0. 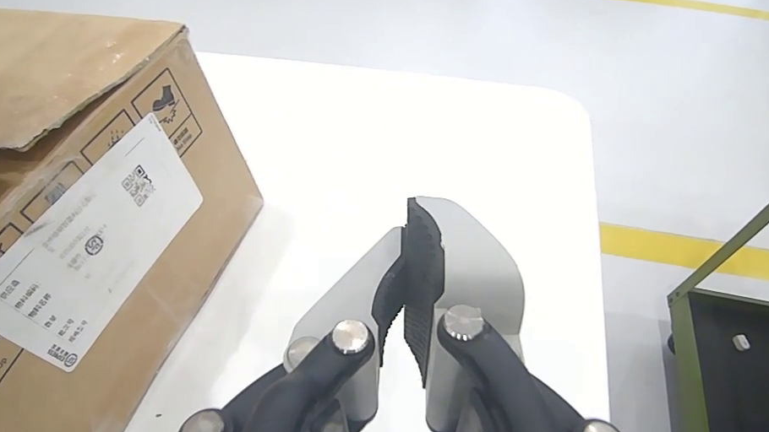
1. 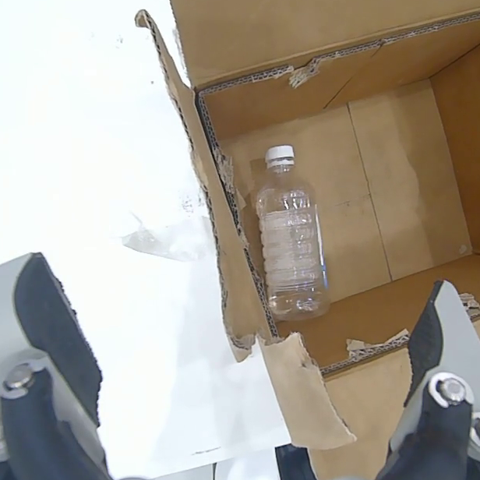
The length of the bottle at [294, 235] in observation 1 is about 182 mm.
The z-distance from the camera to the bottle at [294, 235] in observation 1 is 388 mm.
